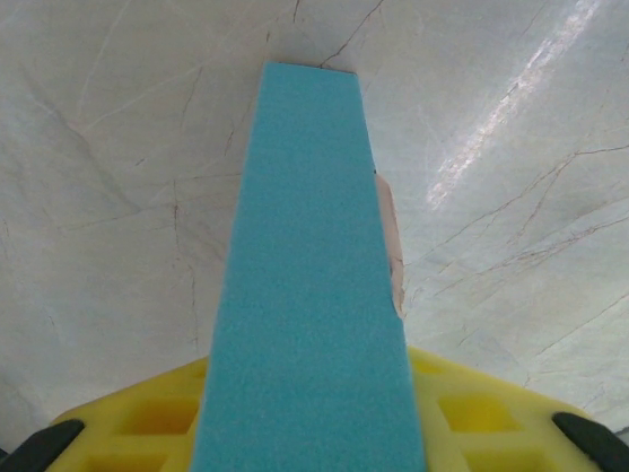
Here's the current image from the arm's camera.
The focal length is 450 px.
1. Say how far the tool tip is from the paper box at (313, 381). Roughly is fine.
0.04 meters.
